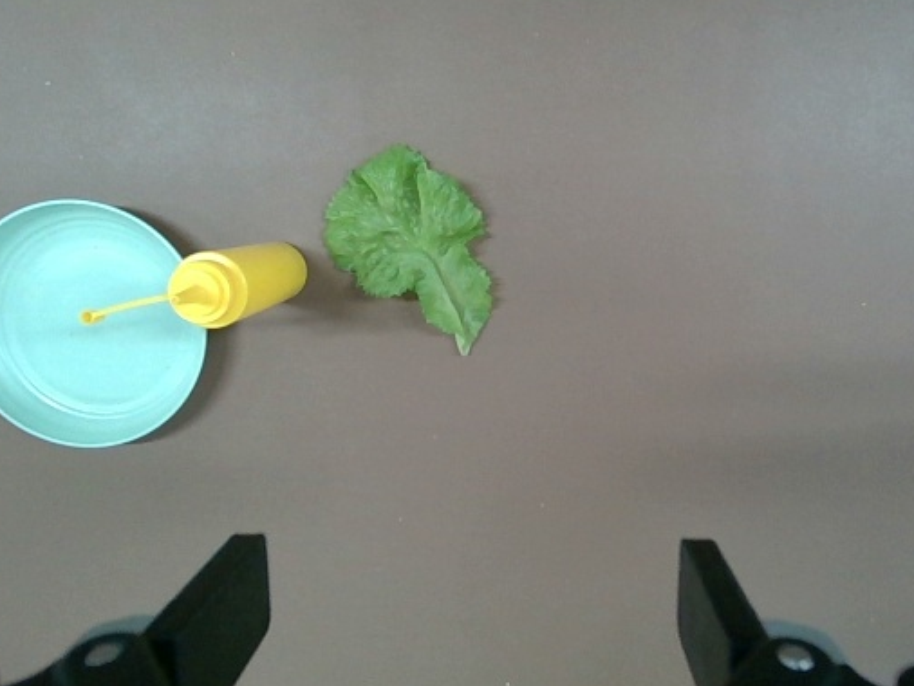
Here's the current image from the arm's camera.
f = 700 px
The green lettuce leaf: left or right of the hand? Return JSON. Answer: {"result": "left"}
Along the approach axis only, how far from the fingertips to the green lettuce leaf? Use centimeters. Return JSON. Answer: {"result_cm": 39.8}
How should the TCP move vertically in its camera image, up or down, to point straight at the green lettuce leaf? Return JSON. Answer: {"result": "up"}
